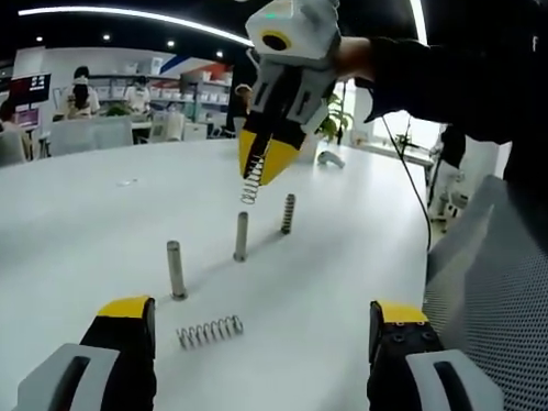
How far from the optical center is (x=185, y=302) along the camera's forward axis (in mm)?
192

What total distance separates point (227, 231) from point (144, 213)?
14.8cm

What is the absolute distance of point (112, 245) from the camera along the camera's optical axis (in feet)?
0.804

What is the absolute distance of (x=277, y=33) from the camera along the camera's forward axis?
0.151 metres

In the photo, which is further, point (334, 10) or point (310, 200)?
point (310, 200)

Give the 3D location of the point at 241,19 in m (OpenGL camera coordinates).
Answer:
(-0.552, 3.169, -3.018)

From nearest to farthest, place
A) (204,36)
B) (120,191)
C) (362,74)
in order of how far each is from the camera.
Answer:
(362,74) → (120,191) → (204,36)

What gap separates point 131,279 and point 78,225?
0.169 m

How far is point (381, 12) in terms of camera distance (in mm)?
2225

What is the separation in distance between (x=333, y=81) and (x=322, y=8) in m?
0.073

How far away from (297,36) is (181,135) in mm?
3117

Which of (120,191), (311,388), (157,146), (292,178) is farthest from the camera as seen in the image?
(157,146)

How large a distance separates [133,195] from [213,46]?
4.802m

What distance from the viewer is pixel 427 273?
28.8cm

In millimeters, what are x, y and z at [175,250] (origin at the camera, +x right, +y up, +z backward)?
(-80, -37, -175)

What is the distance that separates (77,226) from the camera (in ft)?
0.855

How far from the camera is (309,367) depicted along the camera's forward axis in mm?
144

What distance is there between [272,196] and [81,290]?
0.399 metres

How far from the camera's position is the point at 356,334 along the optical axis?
0.578 feet

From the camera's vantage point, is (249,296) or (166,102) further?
(166,102)

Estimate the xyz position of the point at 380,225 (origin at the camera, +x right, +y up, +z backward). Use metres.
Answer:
(0.201, -0.040, -0.407)

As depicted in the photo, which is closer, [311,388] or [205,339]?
[311,388]

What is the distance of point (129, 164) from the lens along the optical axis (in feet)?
2.078
